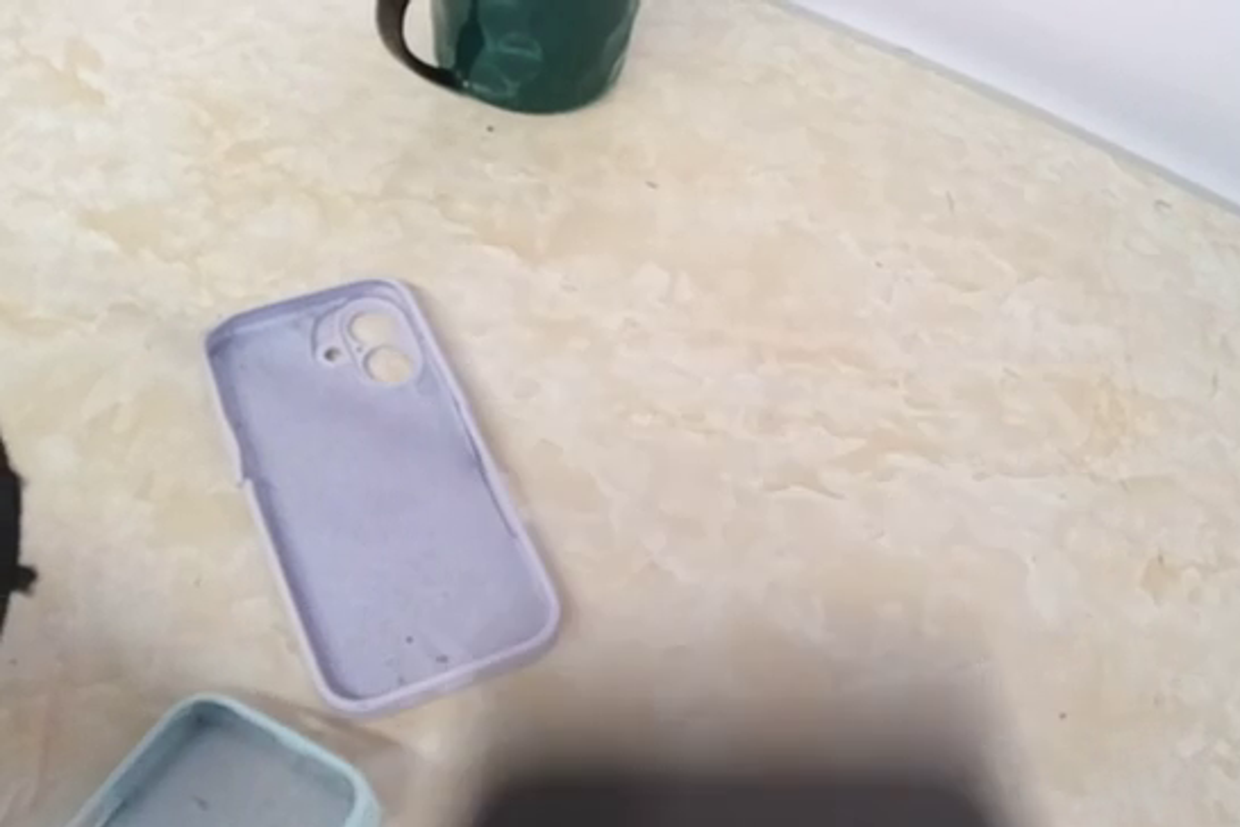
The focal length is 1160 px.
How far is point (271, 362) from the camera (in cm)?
37.3
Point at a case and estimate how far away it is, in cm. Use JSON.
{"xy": [416, 580], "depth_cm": 34.8}
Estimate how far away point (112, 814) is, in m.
0.293
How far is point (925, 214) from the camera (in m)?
0.483
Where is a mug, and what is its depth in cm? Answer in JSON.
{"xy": [523, 55], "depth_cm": 43.0}
